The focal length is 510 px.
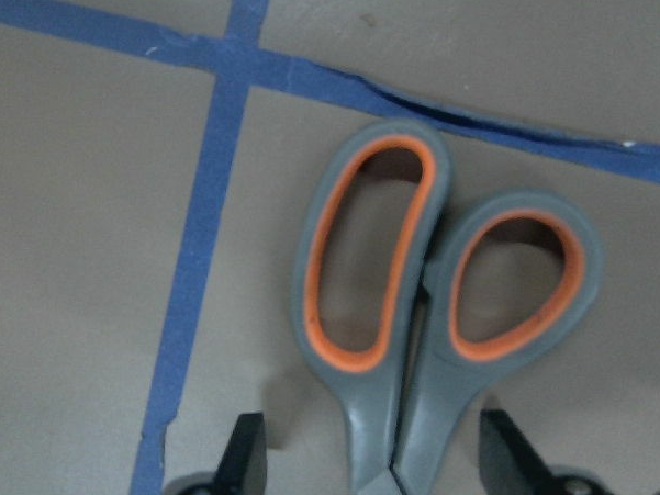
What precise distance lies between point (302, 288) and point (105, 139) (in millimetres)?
71

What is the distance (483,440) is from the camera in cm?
14.9

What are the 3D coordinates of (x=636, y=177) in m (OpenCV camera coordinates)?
(0.082, -0.019, 0.136)

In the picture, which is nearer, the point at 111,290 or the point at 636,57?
the point at 636,57

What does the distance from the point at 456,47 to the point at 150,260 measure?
0.344ft

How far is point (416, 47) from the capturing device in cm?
13.7

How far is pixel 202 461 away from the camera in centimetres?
15.7

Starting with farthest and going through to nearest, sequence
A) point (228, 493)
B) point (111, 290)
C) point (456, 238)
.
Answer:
point (111, 290), point (456, 238), point (228, 493)

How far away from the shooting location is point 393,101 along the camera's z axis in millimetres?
139

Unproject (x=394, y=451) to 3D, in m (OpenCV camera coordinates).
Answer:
(0.019, 0.059, 0.146)

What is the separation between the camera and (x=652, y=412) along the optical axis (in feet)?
0.467

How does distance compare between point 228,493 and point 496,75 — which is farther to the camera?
point 496,75

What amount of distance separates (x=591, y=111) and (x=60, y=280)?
15.9cm

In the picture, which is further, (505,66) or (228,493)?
(505,66)

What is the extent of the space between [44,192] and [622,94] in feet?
0.539

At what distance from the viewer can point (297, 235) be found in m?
0.146

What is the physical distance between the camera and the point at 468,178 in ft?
0.459

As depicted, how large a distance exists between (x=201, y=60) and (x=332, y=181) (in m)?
0.050

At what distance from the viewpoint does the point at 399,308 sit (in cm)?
13.7

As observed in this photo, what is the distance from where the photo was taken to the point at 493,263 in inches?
5.55

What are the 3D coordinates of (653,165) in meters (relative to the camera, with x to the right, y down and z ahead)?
(0.086, -0.022, 0.135)

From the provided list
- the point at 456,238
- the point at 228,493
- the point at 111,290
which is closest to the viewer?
the point at 228,493
